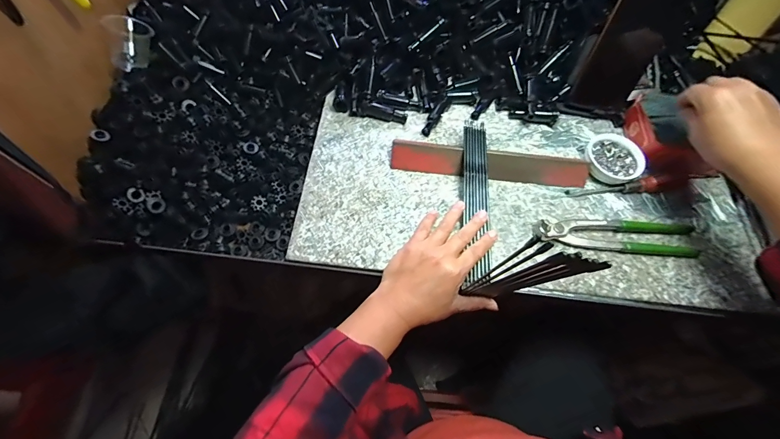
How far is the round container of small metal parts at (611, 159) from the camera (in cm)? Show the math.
Endpoints: (585, 158), (645, 158)
Real size ≈ 8.1 cm
Size in pixels = 645 - 585 = 60 px
Focal length ≈ 350 px
Distance = focal length · real size / size in pixels = 350 · 8.1 / 60 = 47.2 cm
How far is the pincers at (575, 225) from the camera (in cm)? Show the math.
Endpoints: (540, 239), (698, 249)
Real size ≈ 19.6 cm
Size in pixels = √((698 - 540)² + (249 - 239)²) = 158 px
Distance = focal length · real size / size in pixels = 350 · 19.6 / 158 = 43.4 cm
